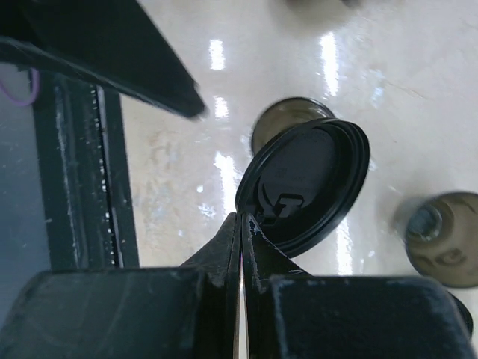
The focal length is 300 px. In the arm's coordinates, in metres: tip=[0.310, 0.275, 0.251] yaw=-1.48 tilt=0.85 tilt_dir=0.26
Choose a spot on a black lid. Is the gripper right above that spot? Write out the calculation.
Black lid: pixel (306, 187)
Where the gripper would land: (279, 190)
Gap right in the image ≈ 0.032 m
Gap up in the image ≈ 0.014 m
Image right, in the arm's axes = (cos(yaw), sin(yaw)) = (cos(-1.48), sin(-1.48)) = (0.091, -0.996)
Image up, in the arm's axes = (-sin(yaw), cos(yaw)) = (0.996, 0.091)
Move = gap right × image right + gap up × image up = 0.032 × (0.091, -0.996) + 0.014 × (0.996, 0.091) = (0.017, -0.031) m
Target = tip + move = (0.310, 0.275) + (0.017, -0.031) = (0.327, 0.244) m
Length of the move = √(0.017² + (-0.031)²) = 0.035 m
Lined up (within 0.02 m)? 0.035 ≥ 0.02, so no
